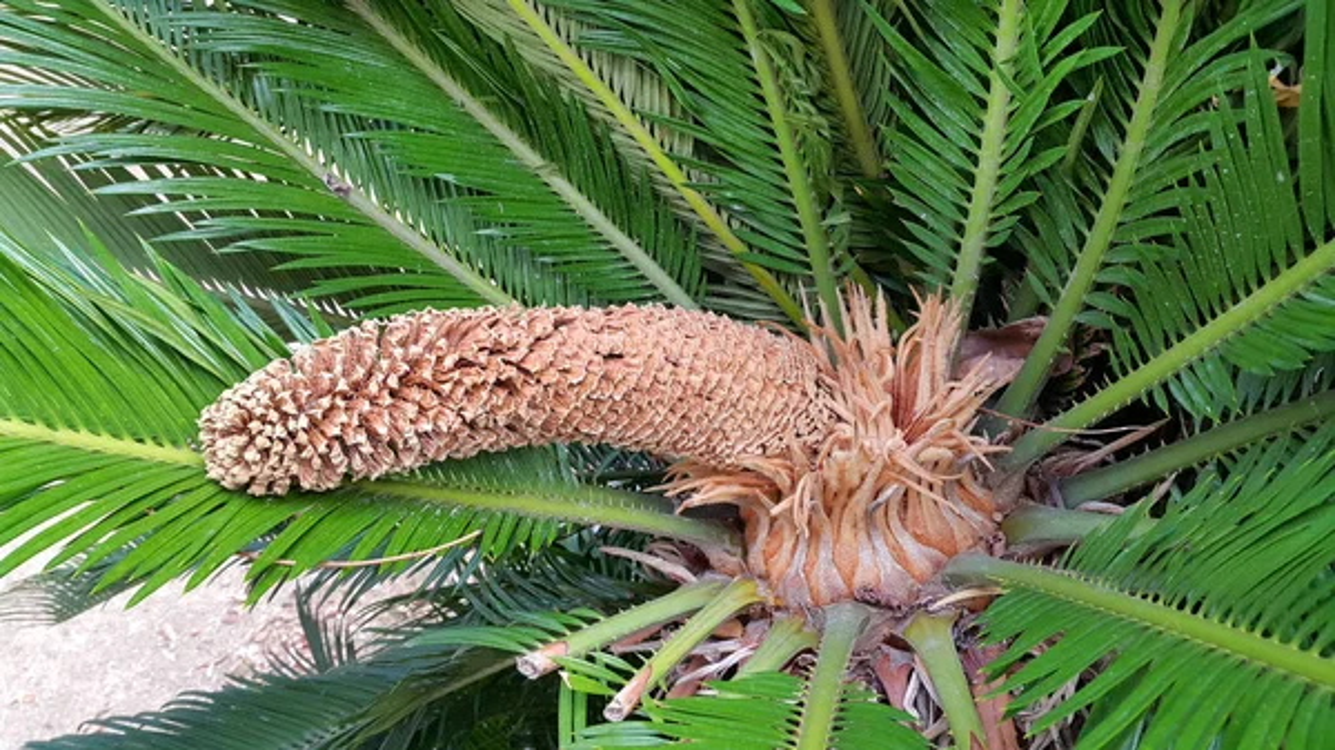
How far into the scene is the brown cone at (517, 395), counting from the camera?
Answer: 4.1 ft
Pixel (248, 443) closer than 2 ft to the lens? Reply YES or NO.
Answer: NO
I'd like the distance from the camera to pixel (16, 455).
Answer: 3.9 ft
